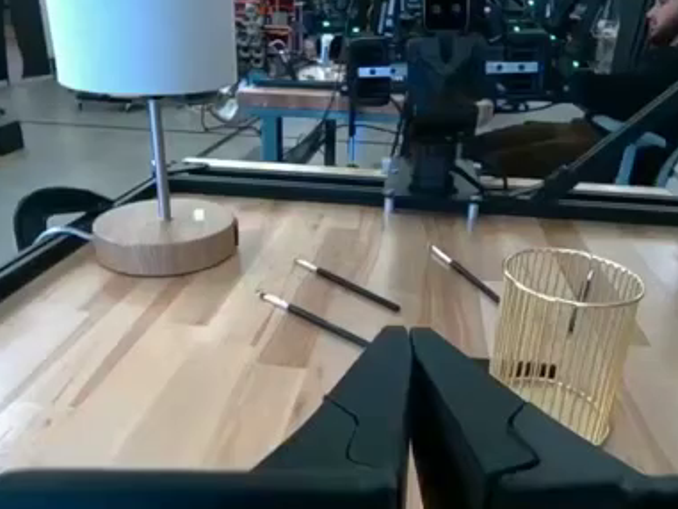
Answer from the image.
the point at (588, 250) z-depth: 63 cm
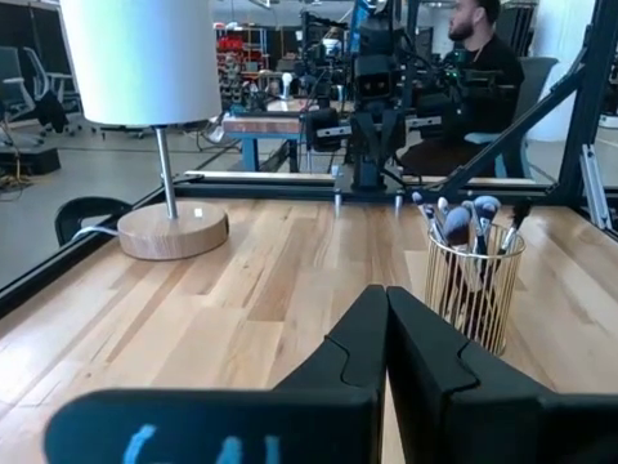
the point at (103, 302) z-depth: 46 cm
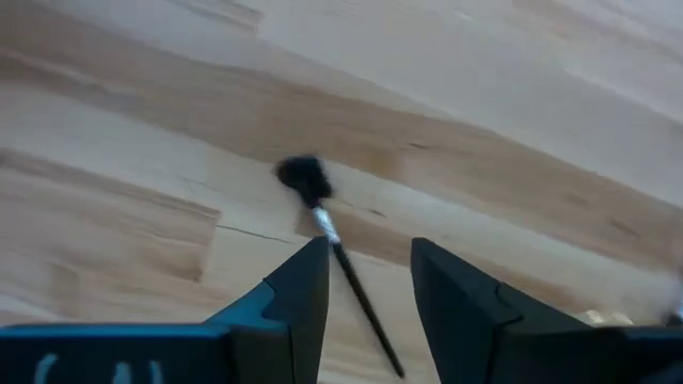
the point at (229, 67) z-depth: 16 cm
